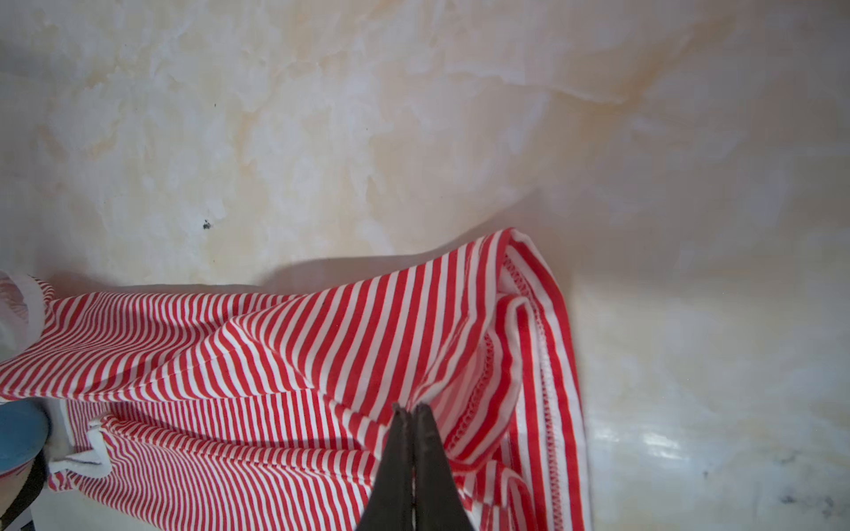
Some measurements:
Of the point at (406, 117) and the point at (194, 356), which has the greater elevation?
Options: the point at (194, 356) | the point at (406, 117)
the point at (194, 356)
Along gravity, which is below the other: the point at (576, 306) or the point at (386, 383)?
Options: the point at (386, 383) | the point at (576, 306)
the point at (576, 306)
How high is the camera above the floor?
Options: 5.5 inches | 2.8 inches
5.5 inches
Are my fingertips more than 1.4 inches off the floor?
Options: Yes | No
Yes
